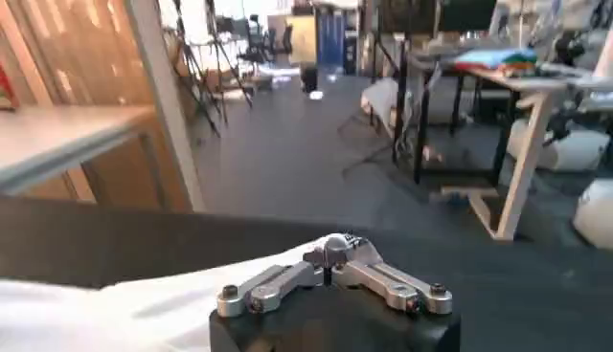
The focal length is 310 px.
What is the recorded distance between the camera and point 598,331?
0.252 meters

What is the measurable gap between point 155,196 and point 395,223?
131.2 cm

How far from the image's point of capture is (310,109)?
432.6cm

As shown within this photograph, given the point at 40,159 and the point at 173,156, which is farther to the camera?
the point at 173,156

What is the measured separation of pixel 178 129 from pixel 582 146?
2558mm

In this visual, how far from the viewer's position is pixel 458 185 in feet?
7.121

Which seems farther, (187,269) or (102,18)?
(102,18)

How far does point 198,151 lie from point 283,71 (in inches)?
134.12

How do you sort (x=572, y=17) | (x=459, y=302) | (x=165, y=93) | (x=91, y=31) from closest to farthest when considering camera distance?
(x=459, y=302) → (x=165, y=93) → (x=91, y=31) → (x=572, y=17)

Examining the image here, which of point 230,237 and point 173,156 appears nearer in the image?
point 230,237

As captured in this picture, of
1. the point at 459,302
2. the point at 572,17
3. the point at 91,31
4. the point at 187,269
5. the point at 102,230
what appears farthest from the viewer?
the point at 572,17

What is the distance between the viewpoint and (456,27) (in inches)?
127.52

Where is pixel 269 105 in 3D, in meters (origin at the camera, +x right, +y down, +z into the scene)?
(-0.580, -1.095, 4.598)

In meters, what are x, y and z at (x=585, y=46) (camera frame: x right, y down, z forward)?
(1.635, -0.791, 1.827)

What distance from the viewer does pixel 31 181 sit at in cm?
67.5

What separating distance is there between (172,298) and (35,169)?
64.7cm

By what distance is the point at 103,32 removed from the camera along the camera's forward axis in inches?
45.29

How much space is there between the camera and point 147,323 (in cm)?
25.5

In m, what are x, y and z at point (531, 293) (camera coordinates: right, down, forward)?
(0.208, 0.106, 0.289)

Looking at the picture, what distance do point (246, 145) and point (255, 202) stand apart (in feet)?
3.726

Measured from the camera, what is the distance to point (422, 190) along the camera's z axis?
217.0 cm

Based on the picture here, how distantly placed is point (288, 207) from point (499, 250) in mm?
1793

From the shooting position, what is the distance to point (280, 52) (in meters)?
5.791
